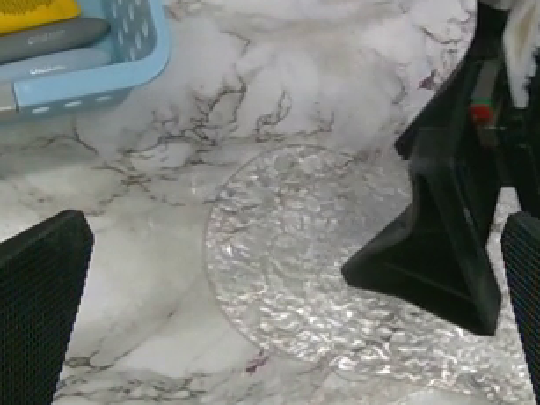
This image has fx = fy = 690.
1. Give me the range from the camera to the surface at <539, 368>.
The surface at <539, 368> has a depth from the camera of 12.4 cm.
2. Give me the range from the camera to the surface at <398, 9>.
The surface at <398, 9> has a depth from the camera of 43.0 cm.
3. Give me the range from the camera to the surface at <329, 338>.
The surface at <329, 338> has a depth from the camera of 38.2 cm.
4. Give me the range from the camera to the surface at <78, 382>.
The surface at <78, 382> has a depth from the camera of 34.2 cm.
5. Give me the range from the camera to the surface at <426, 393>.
The surface at <426, 393> has a depth from the camera of 39.4 cm.
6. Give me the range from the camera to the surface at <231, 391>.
The surface at <231, 391> has a depth from the camera of 36.3 cm.
